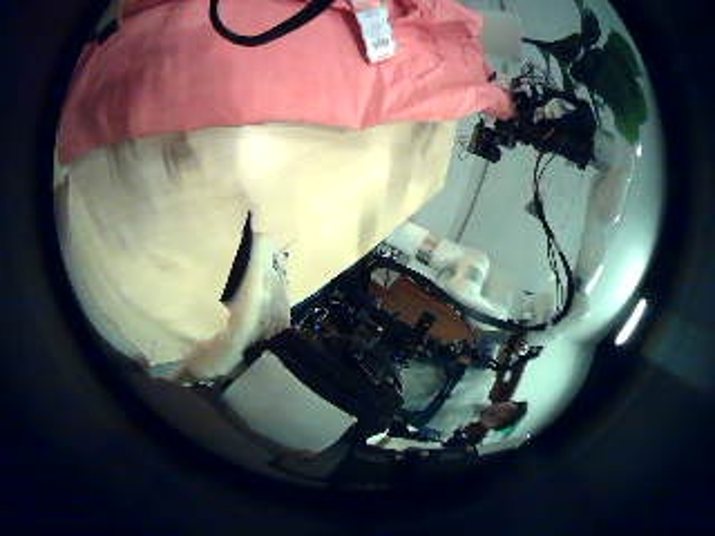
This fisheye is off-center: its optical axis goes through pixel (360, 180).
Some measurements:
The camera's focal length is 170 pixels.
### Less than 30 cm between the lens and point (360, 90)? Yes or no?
Yes.

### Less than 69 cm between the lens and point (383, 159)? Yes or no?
Yes.

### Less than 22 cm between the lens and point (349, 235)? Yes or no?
No.

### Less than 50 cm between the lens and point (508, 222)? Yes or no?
No.

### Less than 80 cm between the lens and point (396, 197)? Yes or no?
Yes.

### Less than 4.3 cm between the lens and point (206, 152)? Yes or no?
No.

